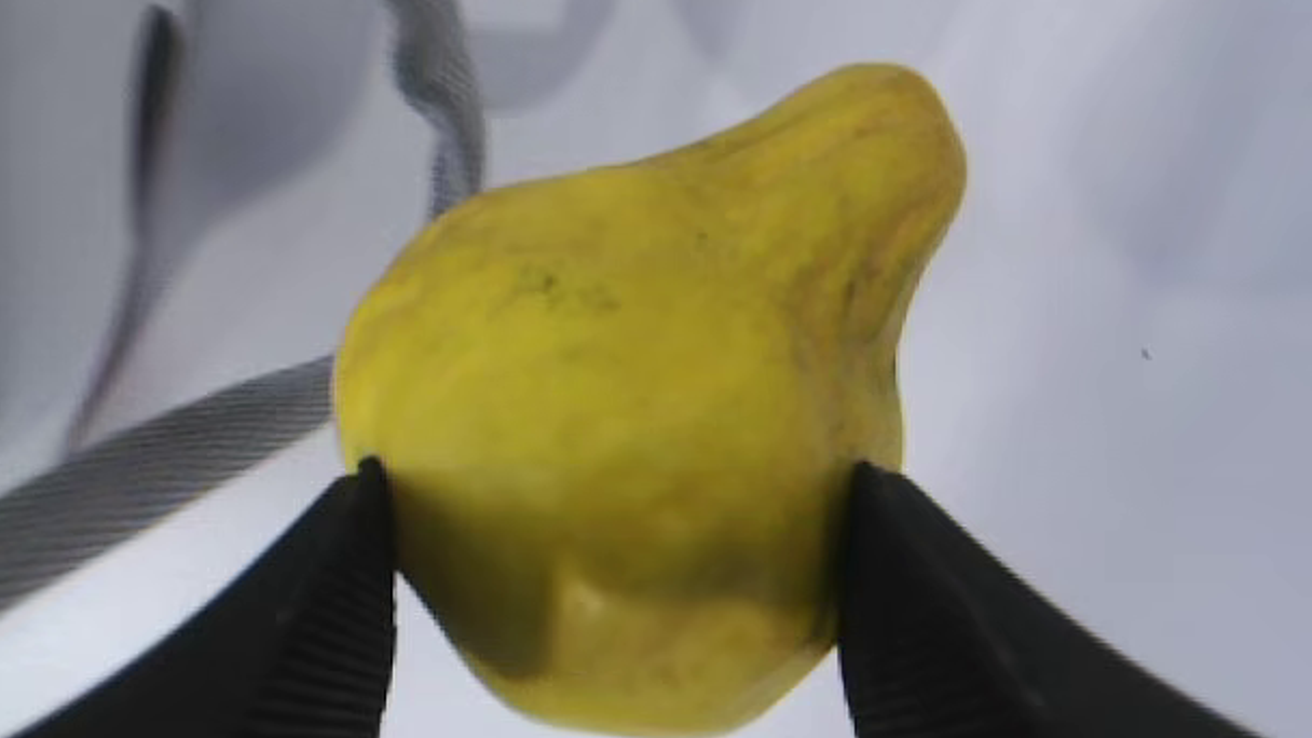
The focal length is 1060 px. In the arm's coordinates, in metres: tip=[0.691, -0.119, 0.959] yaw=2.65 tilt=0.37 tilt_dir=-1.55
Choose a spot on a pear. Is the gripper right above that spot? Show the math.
Pear: pixel (641, 404)
Where the gripper would land: (616, 543)
Gap right in the image ~ 0.005 m
Gap up in the image ~ 0.018 m
Image right, in the arm's axes = (cos(yaw), sin(yaw)) = (cos(2.65), sin(2.65)) = (-0.882, 0.472)
Image up, in the arm's axes = (-sin(yaw), cos(yaw)) = (-0.472, -0.882)
Move = gap right * image right + gap up * image up = 0.005 * (-0.882, 0.472) + 0.018 * (-0.472, -0.882) = (-0.013, -0.014) m
New position = tip + move = (0.691, -0.119) + (-0.013, -0.014) = (0.678, -0.133) m
Length of the move = sqrt((-0.013)**2 + (-0.014)**2) = 0.019 m
Lined up (within 0.02 m)? 0.019 < 0.02, so yes
